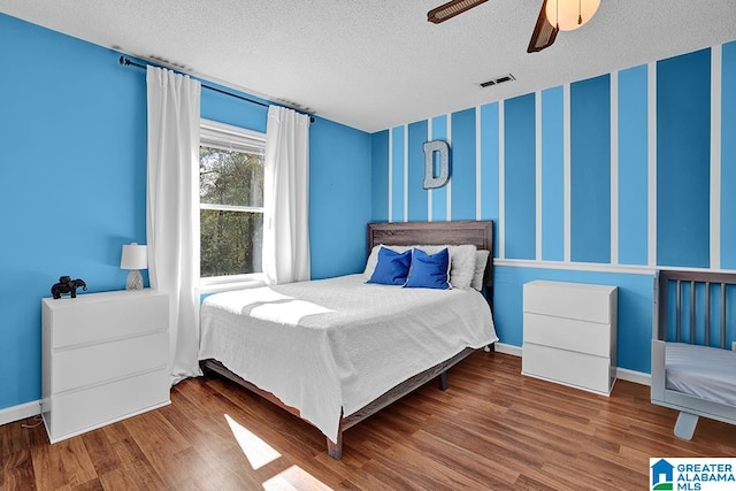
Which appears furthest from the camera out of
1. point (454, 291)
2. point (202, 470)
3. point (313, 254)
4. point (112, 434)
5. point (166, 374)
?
point (313, 254)

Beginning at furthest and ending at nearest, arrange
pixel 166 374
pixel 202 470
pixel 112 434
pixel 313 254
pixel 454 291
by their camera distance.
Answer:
pixel 313 254 → pixel 454 291 → pixel 166 374 → pixel 112 434 → pixel 202 470

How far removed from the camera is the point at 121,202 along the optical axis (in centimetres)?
259

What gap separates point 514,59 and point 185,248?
292 cm

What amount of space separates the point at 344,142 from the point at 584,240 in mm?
2777

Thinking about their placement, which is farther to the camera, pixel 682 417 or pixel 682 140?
pixel 682 140

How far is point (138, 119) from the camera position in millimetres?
2666

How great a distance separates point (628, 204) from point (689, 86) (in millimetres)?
895

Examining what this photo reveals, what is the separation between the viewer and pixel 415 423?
2.19m

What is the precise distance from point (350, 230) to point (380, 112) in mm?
1427

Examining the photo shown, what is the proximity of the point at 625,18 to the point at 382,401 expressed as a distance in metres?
2.72

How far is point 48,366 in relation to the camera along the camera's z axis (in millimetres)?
2055

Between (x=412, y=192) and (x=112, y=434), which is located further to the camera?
(x=412, y=192)

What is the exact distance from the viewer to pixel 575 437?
2010mm

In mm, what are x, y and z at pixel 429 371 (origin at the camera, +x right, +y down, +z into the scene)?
(435, 895, 2508)

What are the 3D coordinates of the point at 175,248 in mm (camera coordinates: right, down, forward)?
(-1500, 27, 2760)

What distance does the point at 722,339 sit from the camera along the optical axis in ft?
7.93

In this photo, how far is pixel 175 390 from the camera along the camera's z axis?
2.63 m

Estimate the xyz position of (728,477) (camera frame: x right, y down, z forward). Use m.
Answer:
(1.73, 1.12, 1.71)

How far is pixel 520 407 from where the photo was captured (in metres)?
2.37

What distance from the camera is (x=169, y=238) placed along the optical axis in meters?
2.75

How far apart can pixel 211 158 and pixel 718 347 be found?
13.8ft

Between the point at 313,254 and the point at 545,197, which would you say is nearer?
the point at 545,197
